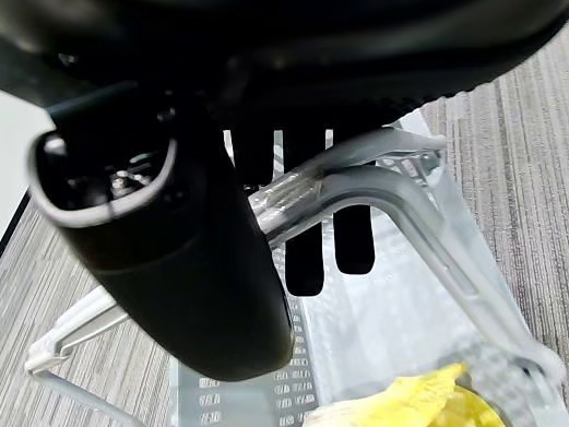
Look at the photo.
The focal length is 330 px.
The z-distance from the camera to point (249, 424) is 27.2 centimeters.
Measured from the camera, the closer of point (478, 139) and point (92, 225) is point (92, 225).
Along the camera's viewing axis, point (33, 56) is 4.9 centimeters out.
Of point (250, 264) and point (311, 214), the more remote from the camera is point (311, 214).
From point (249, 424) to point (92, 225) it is 28.4 centimeters.
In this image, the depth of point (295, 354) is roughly 35.9 centimeters.
